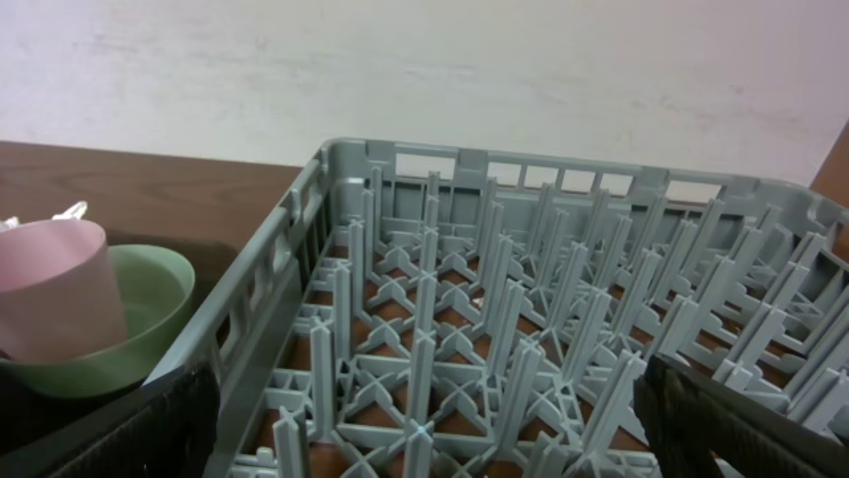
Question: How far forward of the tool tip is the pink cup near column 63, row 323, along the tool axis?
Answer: 12.6 cm

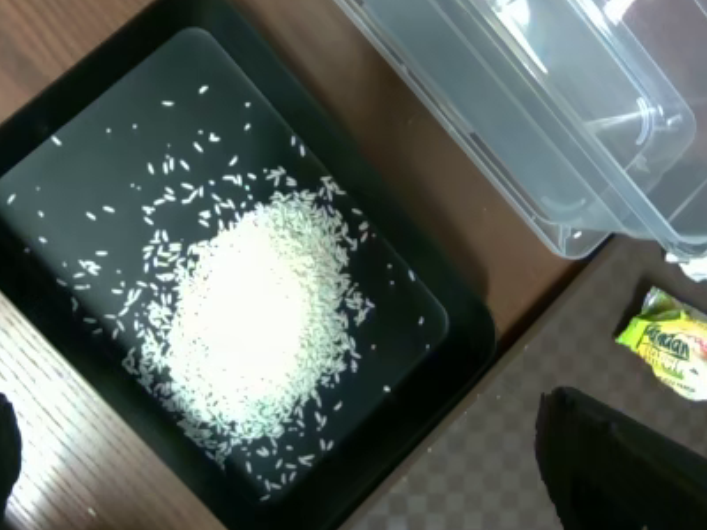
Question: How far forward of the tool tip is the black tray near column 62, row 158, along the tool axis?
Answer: 23.7 cm

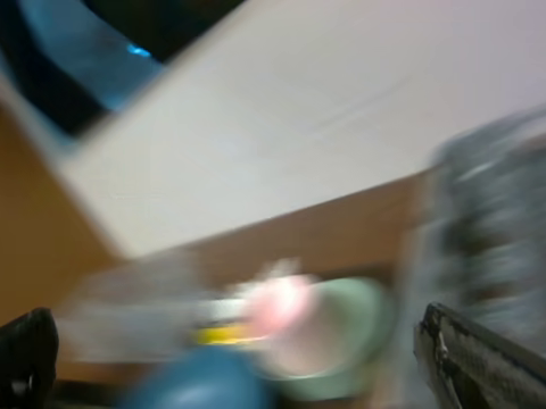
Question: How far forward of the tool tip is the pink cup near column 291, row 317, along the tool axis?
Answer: 18.2 cm

